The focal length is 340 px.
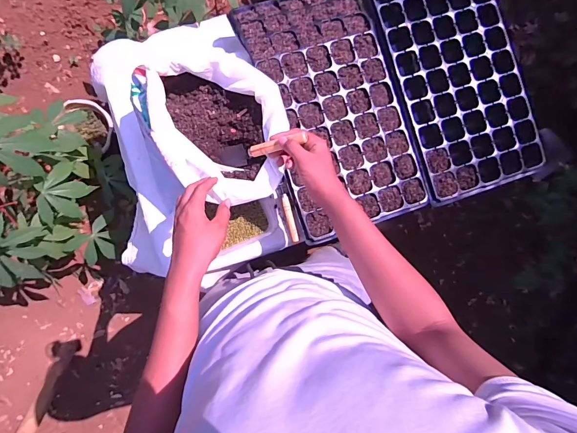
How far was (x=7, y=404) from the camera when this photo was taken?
4.384ft

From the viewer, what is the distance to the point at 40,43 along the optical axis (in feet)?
3.990

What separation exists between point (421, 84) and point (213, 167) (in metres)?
0.467

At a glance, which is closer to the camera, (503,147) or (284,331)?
(284,331)

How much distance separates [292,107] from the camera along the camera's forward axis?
2.212ft

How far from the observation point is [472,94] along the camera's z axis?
73.3cm

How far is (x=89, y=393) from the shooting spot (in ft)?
4.506

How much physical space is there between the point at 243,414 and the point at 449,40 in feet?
2.565

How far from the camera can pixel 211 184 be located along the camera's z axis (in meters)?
0.509

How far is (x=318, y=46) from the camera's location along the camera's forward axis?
0.688 meters

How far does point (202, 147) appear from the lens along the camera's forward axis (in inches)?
22.23

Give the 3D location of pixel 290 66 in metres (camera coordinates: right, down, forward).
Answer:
(0.003, -0.298, 0.677)

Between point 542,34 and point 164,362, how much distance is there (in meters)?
1.970

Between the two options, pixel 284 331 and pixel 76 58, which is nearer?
pixel 284 331

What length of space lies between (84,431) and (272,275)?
1416 mm

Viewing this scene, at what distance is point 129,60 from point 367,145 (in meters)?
0.557

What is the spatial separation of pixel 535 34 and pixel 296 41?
148.0cm

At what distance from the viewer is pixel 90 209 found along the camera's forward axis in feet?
4.065

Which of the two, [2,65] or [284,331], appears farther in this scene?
[2,65]

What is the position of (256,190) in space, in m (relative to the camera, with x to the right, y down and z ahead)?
(-0.052, -0.044, 0.564)

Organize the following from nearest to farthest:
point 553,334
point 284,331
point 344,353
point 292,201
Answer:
point 344,353 → point 284,331 → point 292,201 → point 553,334

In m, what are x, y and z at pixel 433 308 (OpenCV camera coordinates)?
(0.181, 0.115, 0.443)

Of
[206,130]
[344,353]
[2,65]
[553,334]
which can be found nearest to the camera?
[344,353]
